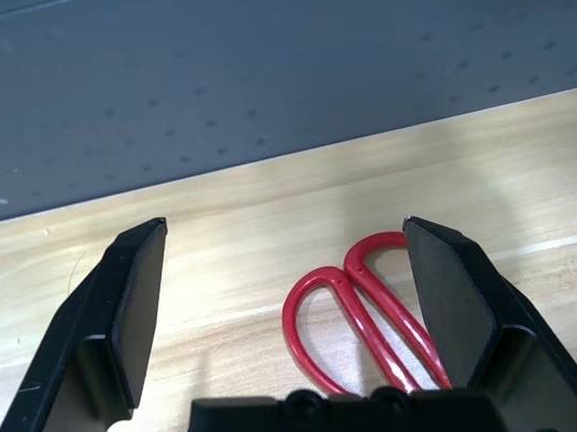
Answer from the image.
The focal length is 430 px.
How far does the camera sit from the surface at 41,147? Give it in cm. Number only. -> 22.0
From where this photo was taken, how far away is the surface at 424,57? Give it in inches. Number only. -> 8.5
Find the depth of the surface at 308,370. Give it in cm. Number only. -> 19.0
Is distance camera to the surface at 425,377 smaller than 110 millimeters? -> no
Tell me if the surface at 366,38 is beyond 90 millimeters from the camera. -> yes
